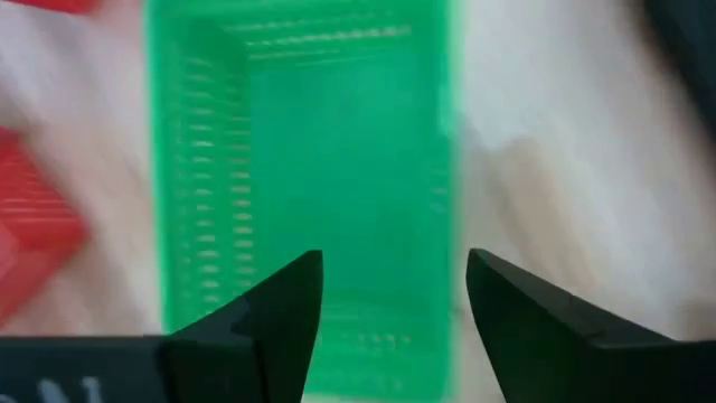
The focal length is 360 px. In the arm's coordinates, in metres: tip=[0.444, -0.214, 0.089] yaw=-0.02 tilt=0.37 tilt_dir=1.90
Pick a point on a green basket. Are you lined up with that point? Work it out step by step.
Green basket: pixel (302, 168)
Spot straight below the gripper: (401, 233)
Error right in the image ≈ -0.057 m
Error up in the image ≈ 0.037 m
Image right, in the arm's axes = (cos(yaw), sin(yaw)) = (cos(-0.02), sin(-0.02)) = (1.000, -0.020)
Image up, in the arm's axes = (-sin(yaw), cos(yaw)) = (0.020, 1.000)
Move = error right · image right + error up · image up = -0.057 · (1.000, -0.020) + 0.037 · (0.020, 1.000) = (-0.056, 0.038) m
Target = tip + move = (0.444, -0.214) + (-0.056, 0.038) = (0.388, -0.176) m
Length of the move = √((-0.056)² + 0.038²) = 0.068 m
Lined up (within 0.02 m)? 0.068 ≥ 0.02, so no
